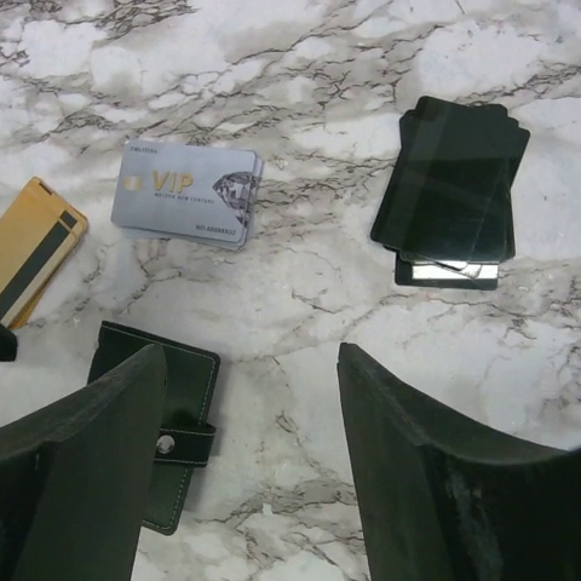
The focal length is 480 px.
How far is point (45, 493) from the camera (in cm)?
6.8
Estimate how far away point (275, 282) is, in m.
0.278
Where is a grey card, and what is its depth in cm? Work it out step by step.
Location: (182, 190)
Edge pixels: (176, 233), (189, 146)
Size in pixels = √((189 - 176)² + (233 - 146)²) = 88 px
True size ≈ 5.4 cm
Depth = focal length × true size / size in pixels = 480 × 5.4 / 88 = 29.5 cm
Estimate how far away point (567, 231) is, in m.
0.248
